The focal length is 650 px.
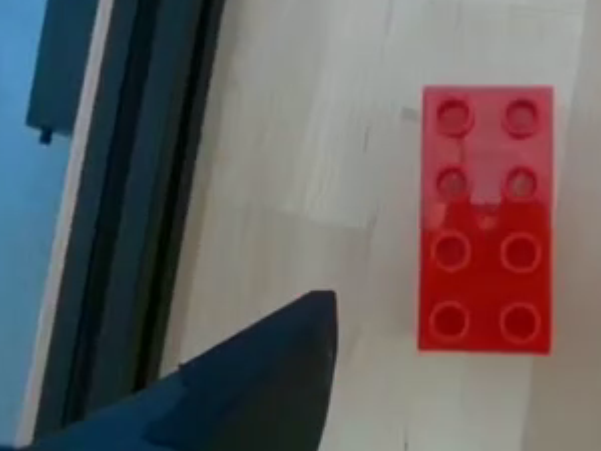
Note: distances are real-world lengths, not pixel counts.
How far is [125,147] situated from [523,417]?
125mm

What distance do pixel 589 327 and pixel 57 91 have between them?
555 millimetres

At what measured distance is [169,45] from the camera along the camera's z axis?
179mm

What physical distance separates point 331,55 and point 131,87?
52 millimetres

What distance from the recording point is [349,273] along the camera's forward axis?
0.580 feet

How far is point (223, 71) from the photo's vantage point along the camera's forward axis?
19.0 centimetres

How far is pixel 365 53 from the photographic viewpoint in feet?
0.585

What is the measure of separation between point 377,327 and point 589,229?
0.203ft

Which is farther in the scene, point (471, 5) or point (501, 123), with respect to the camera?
point (471, 5)

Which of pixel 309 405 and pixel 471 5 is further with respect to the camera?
pixel 471 5

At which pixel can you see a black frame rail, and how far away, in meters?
(117, 163), 0.180 meters

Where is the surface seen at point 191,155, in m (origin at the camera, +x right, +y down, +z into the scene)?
(-0.029, -0.019, 0.189)

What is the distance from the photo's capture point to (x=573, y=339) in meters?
0.158

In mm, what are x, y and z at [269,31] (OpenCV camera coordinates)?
(-8, -54, 186)

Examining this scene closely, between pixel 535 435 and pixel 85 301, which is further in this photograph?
pixel 85 301

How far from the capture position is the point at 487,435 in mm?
164

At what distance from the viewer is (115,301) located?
0.592 feet

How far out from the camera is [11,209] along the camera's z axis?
3.728 feet
